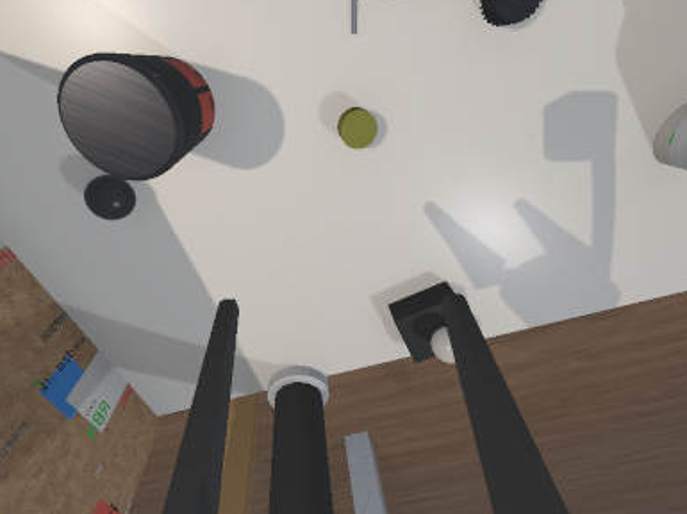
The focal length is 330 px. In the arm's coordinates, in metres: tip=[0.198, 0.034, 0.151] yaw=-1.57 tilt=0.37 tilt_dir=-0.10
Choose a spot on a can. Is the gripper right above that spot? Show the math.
Can: pixel (134, 111)
Going straight down, the gripper lands at: (309, 151)
Offset right in the picture ≈ -0.110 m
Offset up in the picture ≈ 0.051 m
Picture right, in the arm's axes = (cos(yaw), sin(yaw)) = (cos(-1.57), sin(-1.57)) = (0.001, -1.000)
Picture up, in the arm's axes = (-sin(yaw), cos(yaw)) = (1.000, 0.001)
Move = offset right × picture right + offset up × picture up = -0.110 × (0.001, -1.000) + 0.051 × (1.000, 0.001) = (0.051, 0.110) m
Target = tip + move = (0.198, 0.034) + (0.051, 0.110) = (0.249, 0.144) m
Distance to move = √(0.051² + 0.110²) = 0.121 m
Lined up (within 0.02 m)? 0.121 ≥ 0.02, so no
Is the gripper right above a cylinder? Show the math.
Cylinder: pixel (357, 127)
Going straight down, the gripper lands at: (309, 151)
Offset right in the picture ≈ 0.042 m
Offset up in the picture ≈ 0.024 m
Picture right, in the arm's axes = (cos(yaw), sin(yaw)) = (cos(-1.57), sin(-1.57)) = (0.001, -1.000)
Picture up, in the arm's axes = (-sin(yaw), cos(yaw)) = (1.000, 0.001)
Move = offset right × picture right + offset up × picture up = 0.042 × (0.001, -1.000) + 0.024 × (1.000, 0.001) = (0.024, -0.042) m
Target = tip + move = (0.198, 0.034) + (0.024, -0.042) = (0.222, -0.008) m
Distance to move = √(0.024² + (-0.042)²) = 0.048 m
Lined up (within 0.02 m)? 0.048 ≥ 0.02, so no
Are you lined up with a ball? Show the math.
Ball: pixel (109, 197)
Going straight down, the gripper lands at: (309, 151)
Offset right in the picture ≈ -0.183 m
Offset up in the picture ≈ -0.025 m
Picture right, in the arm's axes = (cos(yaw), sin(yaw)) = (cos(-1.57), sin(-1.57)) = (0.001, -1.000)
Picture up, in the arm's axes = (-sin(yaw), cos(yaw)) = (1.000, 0.001)
Move = offset right × picture right + offset up × picture up = -0.183 × (0.001, -1.000) + (-0.025) × (1.000, 0.001) = (-0.025, 0.183) m
Target = tip + move = (0.198, 0.034) + (-0.025, 0.183) = (0.173, 0.217) m
Distance to move = √((-0.025)² + 0.183²) = 0.185 m
Lined up (within 0.02 m)? 0.185 ≥ 0.02, so no
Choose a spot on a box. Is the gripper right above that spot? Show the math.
Box: pixel (420, 320)
Going straight down, the gripper lands at: (309, 151)
Offset right in the picture ≈ 0.126 m
Offset up in the picture ≈ -0.194 m
Picture right, in the arm's axes = (cos(yaw), sin(yaw)) = (cos(-1.57), sin(-1.57)) = (0.001, -1.000)
Picture up, in the arm's axes = (-sin(yaw), cos(yaw)) = (1.000, 0.001)
Move = offset right × picture right + offset up × picture up = 0.126 × (0.001, -1.000) + (-0.194) × (1.000, 0.001) = (-0.194, -0.126) m
Target = tip + move = (0.198, 0.034) + (-0.194, -0.126) = (0.004, -0.092) m
Distance to move = √((-0.194)² + (-0.126)²) = 0.231 m
Lined up (within 0.02 m)? 0.231 ≥ 0.02, so no
